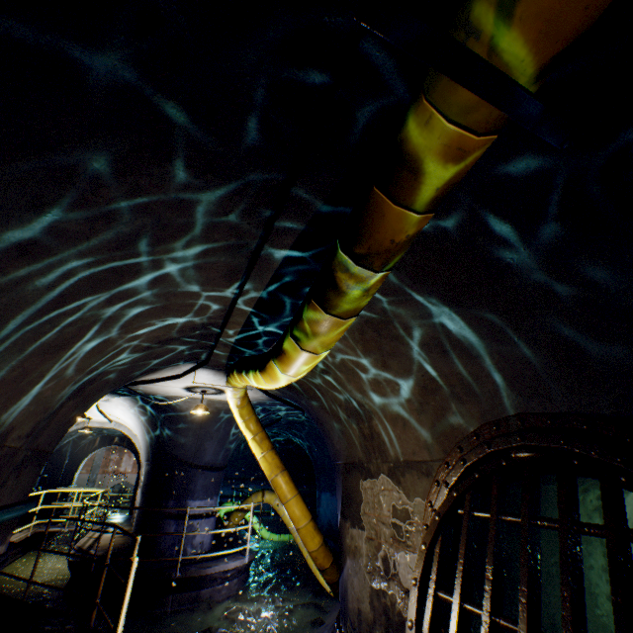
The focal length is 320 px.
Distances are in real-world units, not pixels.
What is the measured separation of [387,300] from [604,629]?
15.4 ft

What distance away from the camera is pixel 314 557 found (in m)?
6.17

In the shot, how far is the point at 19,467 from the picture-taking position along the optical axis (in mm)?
3404

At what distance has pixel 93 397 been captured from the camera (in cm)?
434

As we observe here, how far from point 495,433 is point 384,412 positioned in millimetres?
1625

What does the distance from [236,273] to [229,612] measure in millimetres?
7782

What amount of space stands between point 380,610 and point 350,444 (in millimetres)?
2139

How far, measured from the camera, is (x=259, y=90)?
156 cm

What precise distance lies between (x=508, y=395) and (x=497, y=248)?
1407 millimetres

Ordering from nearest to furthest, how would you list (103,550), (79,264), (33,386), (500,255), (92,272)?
(79,264) → (92,272) → (500,255) → (33,386) → (103,550)

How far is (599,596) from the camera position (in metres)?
4.00

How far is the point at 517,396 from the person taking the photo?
2832 mm

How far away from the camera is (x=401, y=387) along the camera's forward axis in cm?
399

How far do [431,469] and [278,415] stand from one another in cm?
804

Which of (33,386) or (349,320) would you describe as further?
(33,386)

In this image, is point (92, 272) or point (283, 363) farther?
point (283, 363)

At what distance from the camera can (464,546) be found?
2.91 m

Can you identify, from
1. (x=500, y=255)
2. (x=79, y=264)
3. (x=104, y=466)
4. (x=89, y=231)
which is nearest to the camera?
(x=89, y=231)

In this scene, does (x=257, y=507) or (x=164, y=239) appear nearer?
(x=164, y=239)

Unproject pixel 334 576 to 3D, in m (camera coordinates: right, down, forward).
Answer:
(0.37, 5.25, 6.40)

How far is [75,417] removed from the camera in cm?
431

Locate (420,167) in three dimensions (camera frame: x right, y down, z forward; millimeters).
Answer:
(496, -707, 1504)

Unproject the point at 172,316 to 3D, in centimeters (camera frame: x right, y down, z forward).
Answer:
(-166, 1, 365)
